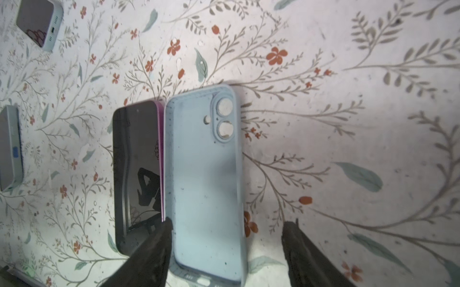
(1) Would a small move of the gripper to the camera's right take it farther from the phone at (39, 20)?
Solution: yes
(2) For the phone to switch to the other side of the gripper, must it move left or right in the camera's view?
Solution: right
